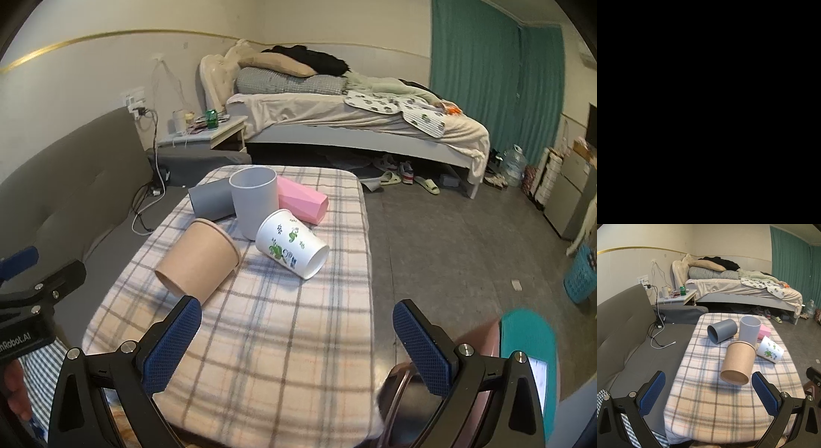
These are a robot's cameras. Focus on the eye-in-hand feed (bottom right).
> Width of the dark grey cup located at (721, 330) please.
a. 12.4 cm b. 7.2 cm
b
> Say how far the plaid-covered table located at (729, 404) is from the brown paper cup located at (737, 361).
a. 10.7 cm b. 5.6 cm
a
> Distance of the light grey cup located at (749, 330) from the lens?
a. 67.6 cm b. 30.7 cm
b
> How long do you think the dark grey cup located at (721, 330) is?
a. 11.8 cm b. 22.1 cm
a
